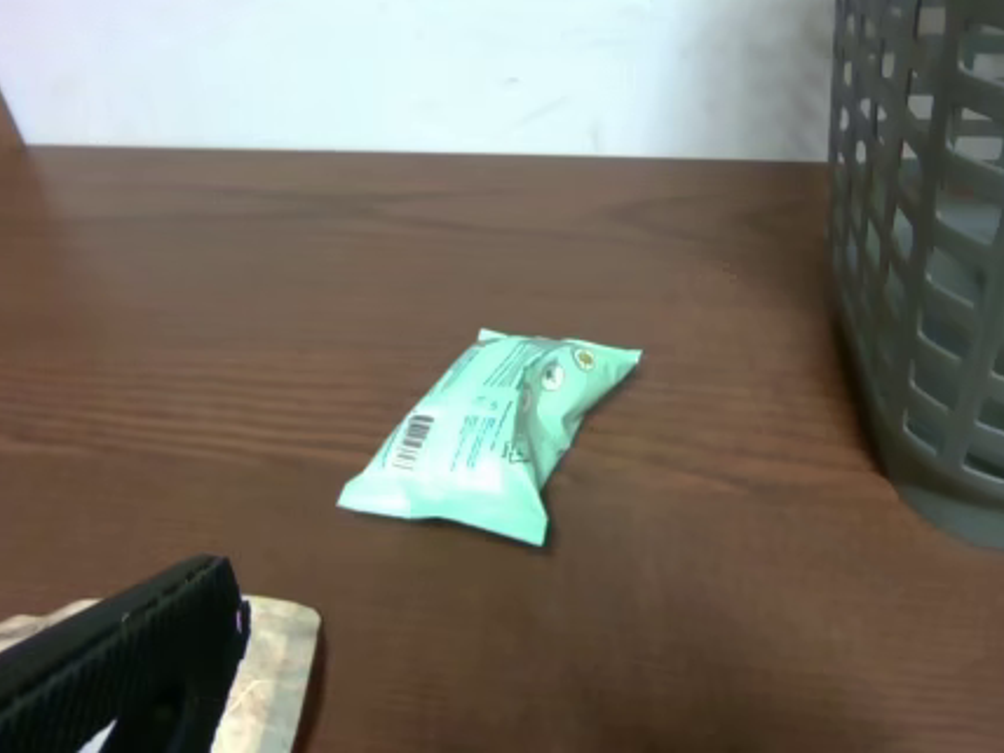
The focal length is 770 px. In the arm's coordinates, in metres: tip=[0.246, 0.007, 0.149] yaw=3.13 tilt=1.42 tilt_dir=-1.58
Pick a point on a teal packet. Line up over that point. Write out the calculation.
Teal packet: at (465, 460)
Going straight down, the gripper lands: below the image
Gap right in the image ≈ -0.053 m
Gap up in the image ≈ 0.152 m
Image right, in the arm's axes = (cos(yaw), sin(yaw)) = (cos(3.13), sin(3.13)) = (-1.000, 0.012)
Image up, in the arm's axes = (-sin(yaw), cos(yaw)) = (-0.012, -1.000)
Move = gap right × image right + gap up × image up = -0.053 × (-1.000, 0.012) + 0.152 × (-0.012, -1.000) = (0.051, -0.153) m
Goal = tip + move = (0.246, 0.007) + (0.051, -0.153) = (0.297, -0.146) m
Distance to move = √(0.051² + (-0.153)²) = 0.161 m
Lined up before the move (within 0.02 m)? 0.161 ≥ 0.02, so no
